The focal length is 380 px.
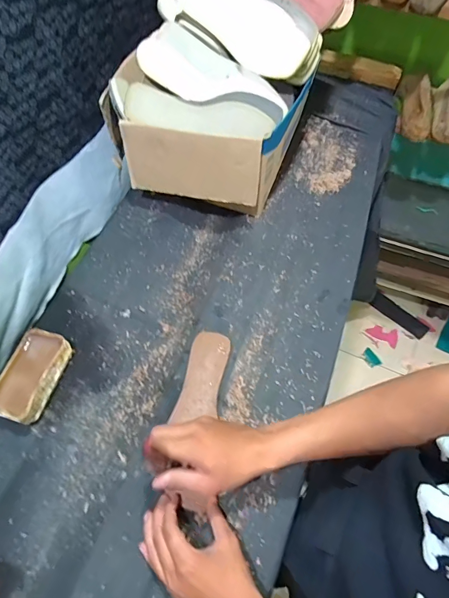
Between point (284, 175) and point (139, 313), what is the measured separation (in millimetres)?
410

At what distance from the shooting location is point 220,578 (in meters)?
0.409

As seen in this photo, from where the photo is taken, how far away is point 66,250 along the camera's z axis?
96.8 centimetres

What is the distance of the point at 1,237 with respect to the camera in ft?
2.406

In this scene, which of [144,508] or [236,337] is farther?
[236,337]

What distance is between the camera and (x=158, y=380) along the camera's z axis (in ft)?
1.919

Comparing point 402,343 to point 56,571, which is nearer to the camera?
point 56,571

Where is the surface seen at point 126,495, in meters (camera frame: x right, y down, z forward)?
(-0.129, 0.260, 0.499)

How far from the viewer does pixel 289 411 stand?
0.550 metres

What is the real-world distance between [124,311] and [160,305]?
0.063 metres

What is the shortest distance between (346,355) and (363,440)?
1196 mm

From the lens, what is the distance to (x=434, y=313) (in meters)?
1.593

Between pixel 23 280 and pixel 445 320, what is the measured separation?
5.057ft

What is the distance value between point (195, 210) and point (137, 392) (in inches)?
14.86

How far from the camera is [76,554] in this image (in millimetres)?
480

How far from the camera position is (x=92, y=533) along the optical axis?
486 millimetres

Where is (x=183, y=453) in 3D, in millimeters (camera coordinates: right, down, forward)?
(-46, 173, 422)

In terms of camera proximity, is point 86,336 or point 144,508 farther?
point 86,336

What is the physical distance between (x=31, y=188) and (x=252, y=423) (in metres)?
0.640

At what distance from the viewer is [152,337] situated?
63.0 centimetres

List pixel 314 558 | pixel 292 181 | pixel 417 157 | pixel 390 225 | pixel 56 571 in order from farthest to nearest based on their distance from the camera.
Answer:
pixel 417 157 > pixel 390 225 > pixel 292 181 > pixel 56 571 > pixel 314 558

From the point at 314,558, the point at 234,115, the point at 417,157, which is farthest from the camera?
the point at 417,157

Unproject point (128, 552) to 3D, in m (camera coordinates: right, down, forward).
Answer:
(-0.119, 0.314, 0.466)
